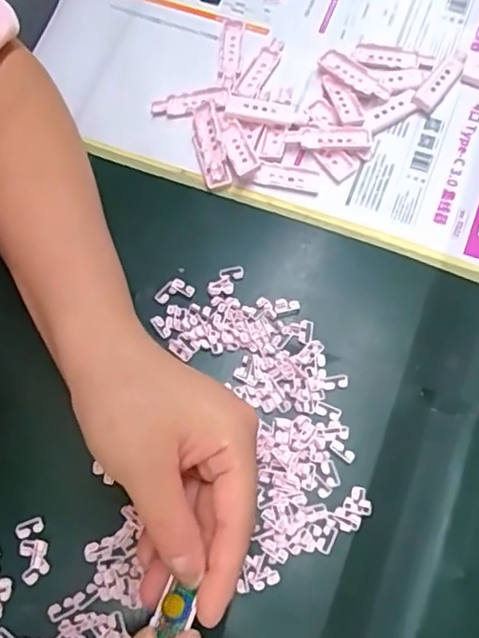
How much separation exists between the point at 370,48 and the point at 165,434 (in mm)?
318

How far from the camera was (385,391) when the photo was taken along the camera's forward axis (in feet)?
1.136

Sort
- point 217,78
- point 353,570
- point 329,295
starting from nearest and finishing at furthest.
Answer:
point 353,570 → point 329,295 → point 217,78

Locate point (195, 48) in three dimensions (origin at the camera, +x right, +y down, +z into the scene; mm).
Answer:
(-32, -190, 424)

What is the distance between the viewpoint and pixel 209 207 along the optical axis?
0.388 m

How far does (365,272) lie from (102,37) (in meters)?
0.258

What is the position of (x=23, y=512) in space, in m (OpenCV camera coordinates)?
(-0.122, 0.110, 0.322)

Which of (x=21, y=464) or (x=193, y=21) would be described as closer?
(x=21, y=464)

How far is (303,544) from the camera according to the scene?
315 millimetres

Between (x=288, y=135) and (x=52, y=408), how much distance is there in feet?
0.752

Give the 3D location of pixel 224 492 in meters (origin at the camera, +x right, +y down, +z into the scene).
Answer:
(-0.006, 0.073, 0.243)

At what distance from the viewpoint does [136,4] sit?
438 mm

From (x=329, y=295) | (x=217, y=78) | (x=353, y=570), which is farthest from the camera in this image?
(x=217, y=78)

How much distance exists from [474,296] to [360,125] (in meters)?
0.130

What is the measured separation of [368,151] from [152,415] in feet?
0.788

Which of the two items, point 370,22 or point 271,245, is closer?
point 271,245

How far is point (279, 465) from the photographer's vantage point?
0.328 meters

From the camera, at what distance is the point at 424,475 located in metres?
0.329

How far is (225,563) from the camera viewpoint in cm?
23.7

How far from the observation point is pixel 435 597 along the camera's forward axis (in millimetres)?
307

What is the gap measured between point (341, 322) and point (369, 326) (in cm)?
1.6

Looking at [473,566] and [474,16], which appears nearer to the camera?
[473,566]

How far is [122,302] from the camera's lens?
273mm
